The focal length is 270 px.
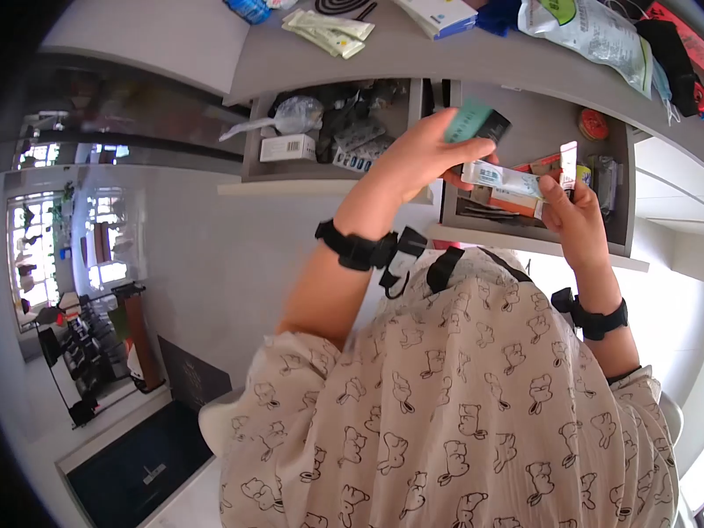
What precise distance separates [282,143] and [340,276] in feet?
1.079

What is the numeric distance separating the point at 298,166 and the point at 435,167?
0.342 m

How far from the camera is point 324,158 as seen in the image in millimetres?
492

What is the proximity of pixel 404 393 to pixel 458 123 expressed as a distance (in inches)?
10.09

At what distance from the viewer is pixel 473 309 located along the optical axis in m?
0.241

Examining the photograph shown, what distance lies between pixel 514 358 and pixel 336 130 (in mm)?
469

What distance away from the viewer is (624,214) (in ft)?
0.863

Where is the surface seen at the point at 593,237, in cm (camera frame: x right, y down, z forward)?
(24.0, -3.0, 18.9)

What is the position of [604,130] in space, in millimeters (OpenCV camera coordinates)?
(451, -258, 281)

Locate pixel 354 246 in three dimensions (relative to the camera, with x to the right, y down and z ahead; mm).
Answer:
(2, -17, 260)

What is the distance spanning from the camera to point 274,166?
49.6 centimetres

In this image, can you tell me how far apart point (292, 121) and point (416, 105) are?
0.720 ft

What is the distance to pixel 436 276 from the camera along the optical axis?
34.9 cm

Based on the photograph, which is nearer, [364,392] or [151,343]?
[364,392]

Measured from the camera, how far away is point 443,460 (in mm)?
127

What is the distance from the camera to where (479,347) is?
0.702 ft

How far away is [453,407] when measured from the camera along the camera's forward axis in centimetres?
15.7

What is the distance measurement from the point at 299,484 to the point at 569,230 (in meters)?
0.320

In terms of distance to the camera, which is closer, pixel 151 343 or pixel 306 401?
pixel 306 401

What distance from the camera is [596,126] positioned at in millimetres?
289
